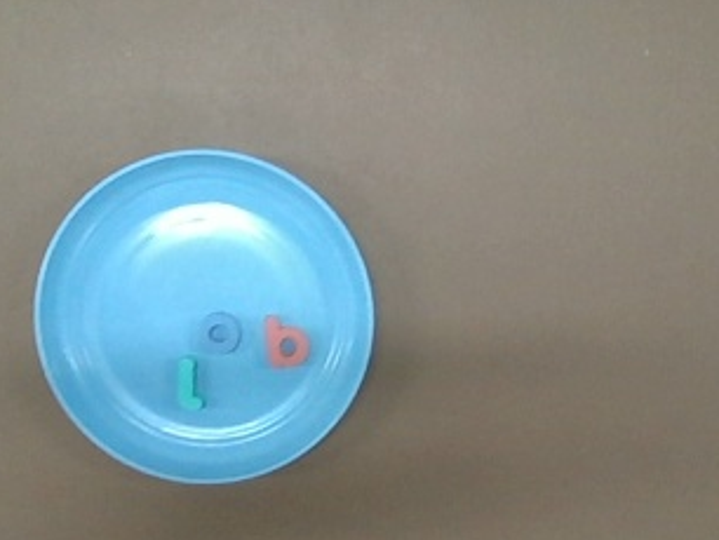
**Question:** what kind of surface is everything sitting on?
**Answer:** It's a plain brown, flat surface.

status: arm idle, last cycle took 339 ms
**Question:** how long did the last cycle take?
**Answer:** The last cycle took 339 ms.

**Question:** Range to the spot at pixel (555,414)? Report lengths in centimeters.
**Answer:** Approximately 57.4 cm.

**Question:** Based on this photo, what's the distance between the spot at pixel (311,348) and the blue plate seen at (123,254)? Report lengths in centimeters.
**Answer:** About 12.7 cm apart.

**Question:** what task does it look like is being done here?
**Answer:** probably placing toy letters on a plate

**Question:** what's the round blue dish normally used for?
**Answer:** serving or holding food

